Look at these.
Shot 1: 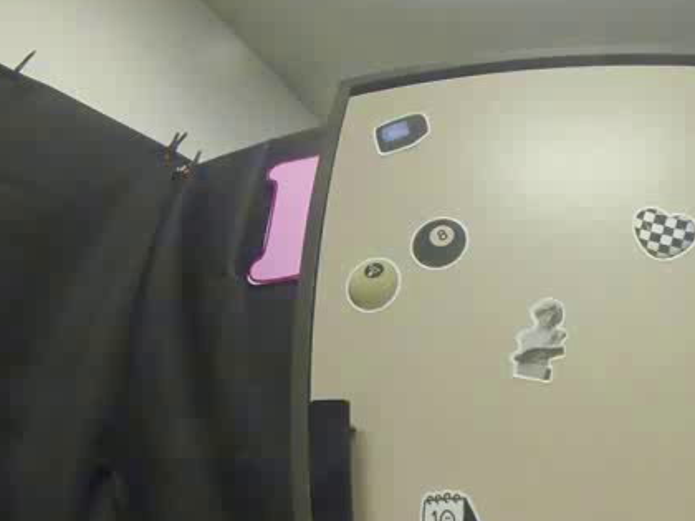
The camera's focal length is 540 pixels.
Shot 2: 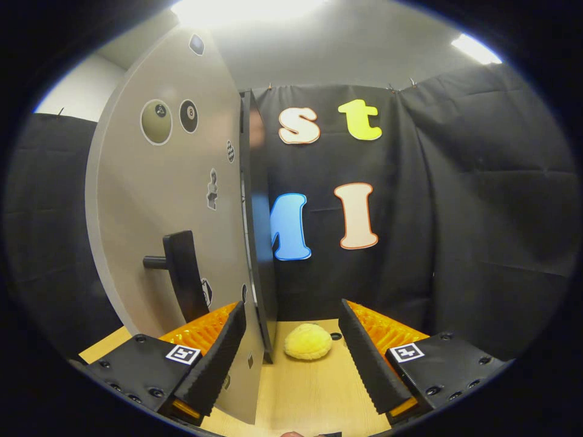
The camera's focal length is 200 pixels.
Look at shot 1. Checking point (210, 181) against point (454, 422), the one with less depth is point (454, 422).
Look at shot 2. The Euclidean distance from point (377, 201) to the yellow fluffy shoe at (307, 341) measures 26.4 in.
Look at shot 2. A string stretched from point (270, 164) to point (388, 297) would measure 32.9 in.
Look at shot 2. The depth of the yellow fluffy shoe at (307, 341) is 21.1 in.
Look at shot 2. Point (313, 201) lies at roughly 31.4 in from the camera.
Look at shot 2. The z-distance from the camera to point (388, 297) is 29.2 in.
